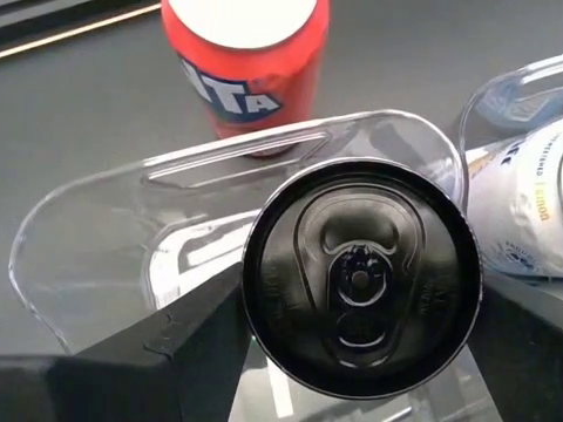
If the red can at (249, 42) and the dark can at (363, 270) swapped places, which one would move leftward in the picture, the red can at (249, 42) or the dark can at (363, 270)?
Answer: the dark can
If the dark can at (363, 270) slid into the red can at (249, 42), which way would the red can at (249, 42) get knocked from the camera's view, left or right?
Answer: left
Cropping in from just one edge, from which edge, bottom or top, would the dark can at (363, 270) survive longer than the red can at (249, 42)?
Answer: top
